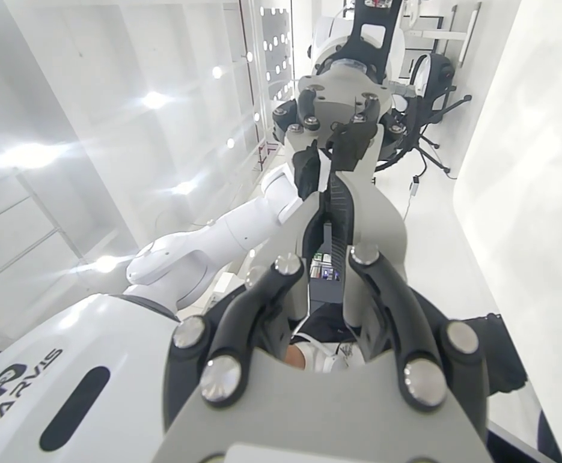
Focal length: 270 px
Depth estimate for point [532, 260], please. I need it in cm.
27cm
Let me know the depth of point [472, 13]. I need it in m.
1.75m
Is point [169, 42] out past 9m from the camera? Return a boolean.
false
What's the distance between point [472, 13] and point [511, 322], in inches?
108in
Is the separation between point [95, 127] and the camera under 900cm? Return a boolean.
true
